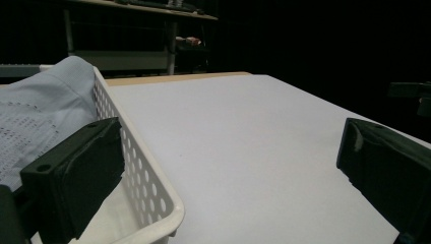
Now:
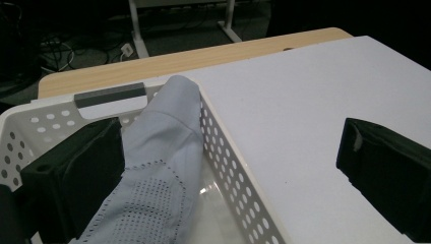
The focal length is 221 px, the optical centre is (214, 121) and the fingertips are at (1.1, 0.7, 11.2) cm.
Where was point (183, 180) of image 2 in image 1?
[57, 126]
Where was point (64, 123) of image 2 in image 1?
out of view
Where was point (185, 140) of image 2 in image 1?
[70, 103]
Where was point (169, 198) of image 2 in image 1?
[34, 133]
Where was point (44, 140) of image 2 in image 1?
out of view
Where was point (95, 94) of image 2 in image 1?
out of view
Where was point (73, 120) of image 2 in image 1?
out of view
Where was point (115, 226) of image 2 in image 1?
out of view
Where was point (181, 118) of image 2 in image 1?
[68, 83]
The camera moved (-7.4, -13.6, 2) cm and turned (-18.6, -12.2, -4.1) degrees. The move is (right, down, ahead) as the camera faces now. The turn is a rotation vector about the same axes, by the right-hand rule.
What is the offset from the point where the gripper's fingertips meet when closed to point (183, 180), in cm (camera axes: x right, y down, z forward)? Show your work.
In image 1: (57, 126)
Lens distortion: small
With the camera's turn undone = (57, 126) rotated by (18.6, 12.2, 4.1) degrees = (116, 47)
Parallax in y = 47 - 180 = -133 px
Pixels from centre = 47 - 121 = -74 px
Depth = (focal length × move down - pixels from centre × move ahead) / parallax = (221 × (-13.6) - (-74) × 2) / (-133) = (-3005.6 - (-148)) / (-133) = -2857.6 / (-133) = 21.5 cm
Right of the camera = (x - centre x) × depth / focal length = (183 - 214) × 21.5 / 221 = -3.0 cm
Down from the camera = (y - centre y) × depth / focal length = (180 - 121) × 21.5 / 221 = 5.7 cm
From the fingertips = (right, down, depth) - fingertips = (-3.0, 5.7, 21.5) - (1.1, 0.7, 11.2) = (-4.1, 5.0, 10.3) cm
Between the fingers? no
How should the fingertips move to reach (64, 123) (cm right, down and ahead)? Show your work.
In image 1: out of view, so can't triangulate
Estimated depth ≈ 24.9 cm
Right of the camera ≈ -17.1 cm
Down from the camera ≈ 0.2 cm
From the fingertips = (right, down, depth) - fingertips = (-17.1, 0.2, 24.9) - (1.1, 0.7, 11.2) = (-18.2, -0.5, 13.7) cm
Between the fingers? no
